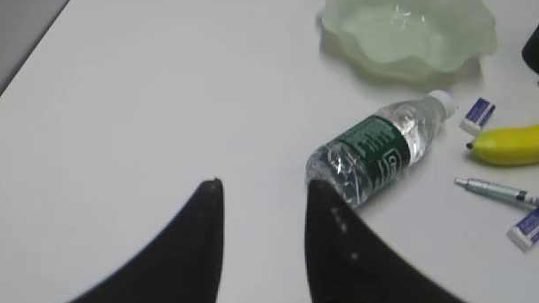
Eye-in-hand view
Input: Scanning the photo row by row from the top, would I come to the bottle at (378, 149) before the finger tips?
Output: yes
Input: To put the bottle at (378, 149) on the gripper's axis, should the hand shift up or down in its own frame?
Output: down
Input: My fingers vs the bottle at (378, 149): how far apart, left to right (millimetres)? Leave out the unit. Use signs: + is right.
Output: 102
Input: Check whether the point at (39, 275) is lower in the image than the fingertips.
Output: yes
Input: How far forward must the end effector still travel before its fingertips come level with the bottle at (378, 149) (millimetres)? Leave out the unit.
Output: 232
